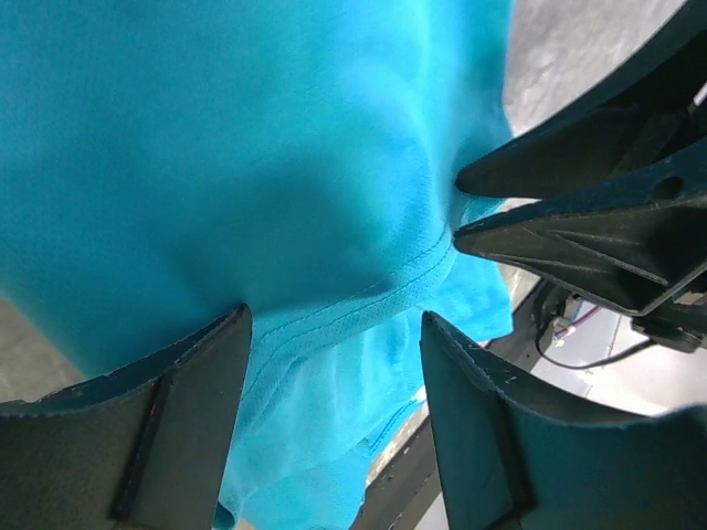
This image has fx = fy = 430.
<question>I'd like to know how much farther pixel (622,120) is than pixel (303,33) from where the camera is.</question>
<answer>3.4cm</answer>
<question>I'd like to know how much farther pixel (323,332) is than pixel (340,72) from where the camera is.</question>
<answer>2.3cm</answer>
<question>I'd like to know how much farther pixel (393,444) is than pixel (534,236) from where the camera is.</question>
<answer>14.1cm</answer>
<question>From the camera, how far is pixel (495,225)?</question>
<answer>16.9cm</answer>
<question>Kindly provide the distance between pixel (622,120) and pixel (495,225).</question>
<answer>6.2cm</answer>
